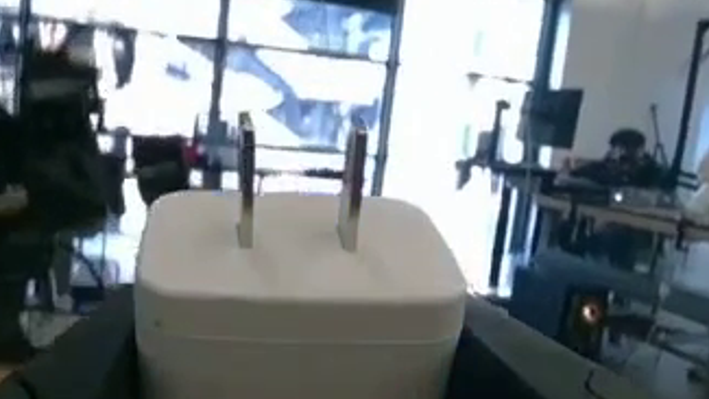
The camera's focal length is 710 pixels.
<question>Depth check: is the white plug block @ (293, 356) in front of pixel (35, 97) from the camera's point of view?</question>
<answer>Yep.</answer>
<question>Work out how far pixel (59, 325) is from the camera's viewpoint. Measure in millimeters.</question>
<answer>736 millimeters.</answer>
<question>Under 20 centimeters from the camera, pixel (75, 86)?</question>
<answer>Nope.</answer>
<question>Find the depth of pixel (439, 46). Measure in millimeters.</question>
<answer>4987 millimeters.</answer>
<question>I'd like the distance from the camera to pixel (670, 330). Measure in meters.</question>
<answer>3.596 meters.</answer>
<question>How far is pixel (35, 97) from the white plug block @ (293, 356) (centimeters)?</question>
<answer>50.8 centimeters.</answer>
